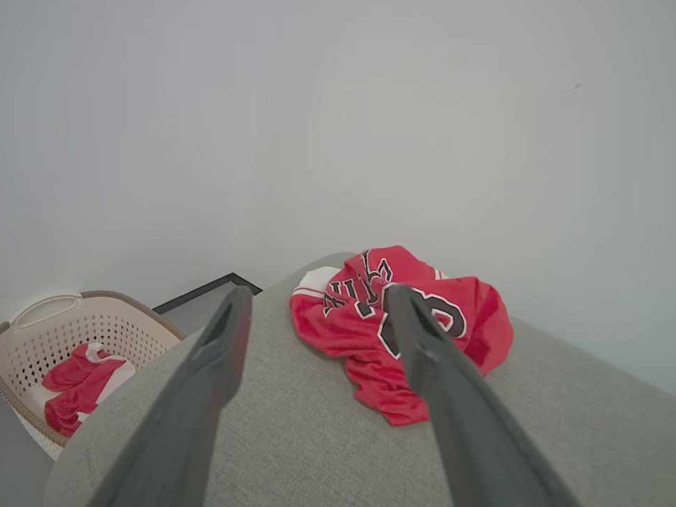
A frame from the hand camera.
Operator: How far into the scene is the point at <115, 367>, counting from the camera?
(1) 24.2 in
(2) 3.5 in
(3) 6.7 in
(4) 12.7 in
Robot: 1
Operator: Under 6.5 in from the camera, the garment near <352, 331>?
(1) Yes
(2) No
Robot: 2
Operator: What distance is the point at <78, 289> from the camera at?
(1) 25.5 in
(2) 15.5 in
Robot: 1
